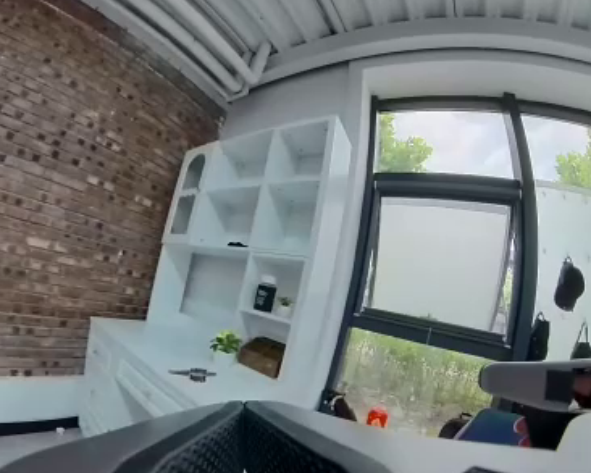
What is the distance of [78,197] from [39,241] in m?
0.307

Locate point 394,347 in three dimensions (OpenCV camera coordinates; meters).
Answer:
(0.557, 0.575, 1.231)

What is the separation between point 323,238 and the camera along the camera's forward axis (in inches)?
38.22

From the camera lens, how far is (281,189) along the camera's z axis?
1.133 metres

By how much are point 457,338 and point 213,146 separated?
1.649m

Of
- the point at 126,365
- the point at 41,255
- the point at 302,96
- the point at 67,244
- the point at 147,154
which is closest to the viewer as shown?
the point at 126,365

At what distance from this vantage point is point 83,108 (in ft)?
3.163

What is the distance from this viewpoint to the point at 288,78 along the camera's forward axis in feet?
5.948

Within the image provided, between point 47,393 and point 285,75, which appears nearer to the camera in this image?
point 47,393

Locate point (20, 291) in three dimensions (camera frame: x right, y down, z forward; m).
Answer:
(-1.281, 0.199, 0.681)

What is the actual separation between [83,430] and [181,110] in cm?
216.6

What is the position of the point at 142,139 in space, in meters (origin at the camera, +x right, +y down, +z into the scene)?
(-0.903, -0.644, 1.312)

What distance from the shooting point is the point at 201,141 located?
174.3cm

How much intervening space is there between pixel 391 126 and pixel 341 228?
93.7 centimetres

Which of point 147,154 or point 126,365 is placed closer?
point 126,365

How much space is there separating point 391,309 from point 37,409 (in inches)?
81.23

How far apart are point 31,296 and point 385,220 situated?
2.005m

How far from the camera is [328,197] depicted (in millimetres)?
997

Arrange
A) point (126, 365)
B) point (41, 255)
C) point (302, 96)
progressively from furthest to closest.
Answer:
point (302, 96) → point (41, 255) → point (126, 365)

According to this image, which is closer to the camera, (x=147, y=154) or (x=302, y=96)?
(x=147, y=154)

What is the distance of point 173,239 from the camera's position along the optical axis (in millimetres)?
1283

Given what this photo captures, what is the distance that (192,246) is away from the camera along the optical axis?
1219mm

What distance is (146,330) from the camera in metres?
1.022
